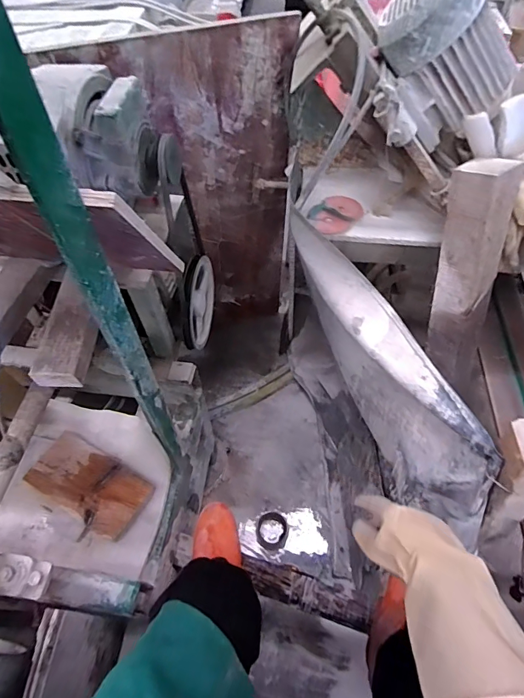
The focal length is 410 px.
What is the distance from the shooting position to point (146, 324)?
79.4 cm

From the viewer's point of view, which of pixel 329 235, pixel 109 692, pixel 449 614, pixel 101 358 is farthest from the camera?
pixel 329 235

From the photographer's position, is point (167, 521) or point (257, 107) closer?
point (167, 521)

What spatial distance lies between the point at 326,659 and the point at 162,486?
0.585 m

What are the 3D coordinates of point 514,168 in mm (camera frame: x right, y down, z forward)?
(404, -288, 662)

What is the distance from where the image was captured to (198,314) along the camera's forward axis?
899 mm

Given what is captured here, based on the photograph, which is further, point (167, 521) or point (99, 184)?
point (167, 521)

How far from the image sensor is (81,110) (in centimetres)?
56.6

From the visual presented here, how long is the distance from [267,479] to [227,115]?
938 millimetres

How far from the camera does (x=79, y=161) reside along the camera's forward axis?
57.2 centimetres

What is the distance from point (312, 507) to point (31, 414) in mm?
794

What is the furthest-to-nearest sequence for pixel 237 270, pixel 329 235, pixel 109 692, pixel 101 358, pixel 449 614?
pixel 237 270 → pixel 329 235 → pixel 101 358 → pixel 109 692 → pixel 449 614

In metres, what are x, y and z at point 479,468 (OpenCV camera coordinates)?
(0.337, 0.185, 0.643)

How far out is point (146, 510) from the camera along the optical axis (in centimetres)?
79.0

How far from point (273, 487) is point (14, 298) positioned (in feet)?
2.724

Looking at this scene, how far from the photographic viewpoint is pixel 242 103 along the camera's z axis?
2.919 feet

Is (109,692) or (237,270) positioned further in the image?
(237,270)

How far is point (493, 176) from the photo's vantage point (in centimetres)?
65.0

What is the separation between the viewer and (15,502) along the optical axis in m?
0.779

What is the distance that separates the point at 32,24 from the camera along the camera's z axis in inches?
42.91

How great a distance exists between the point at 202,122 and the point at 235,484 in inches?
36.72

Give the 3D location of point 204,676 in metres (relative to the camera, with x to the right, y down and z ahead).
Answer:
(-0.057, 0.321, 0.406)

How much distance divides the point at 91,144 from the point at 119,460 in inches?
22.47
